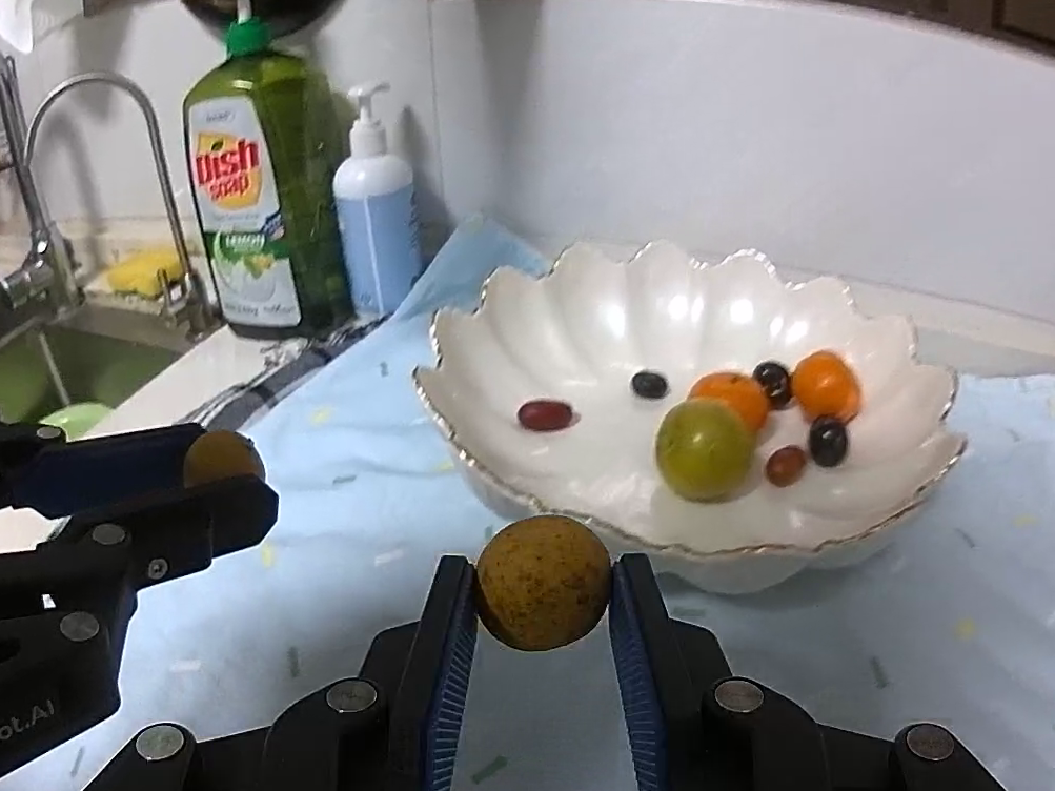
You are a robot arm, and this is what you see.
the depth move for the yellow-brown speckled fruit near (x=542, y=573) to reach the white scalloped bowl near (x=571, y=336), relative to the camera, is farther
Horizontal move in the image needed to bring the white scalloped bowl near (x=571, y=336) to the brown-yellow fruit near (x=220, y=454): left.
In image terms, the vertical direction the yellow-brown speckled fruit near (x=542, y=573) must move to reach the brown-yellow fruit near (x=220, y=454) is up.
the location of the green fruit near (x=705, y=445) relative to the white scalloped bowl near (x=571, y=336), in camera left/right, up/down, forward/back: 5.7 centimeters right, 6.3 centimeters down and 12.8 centimeters back
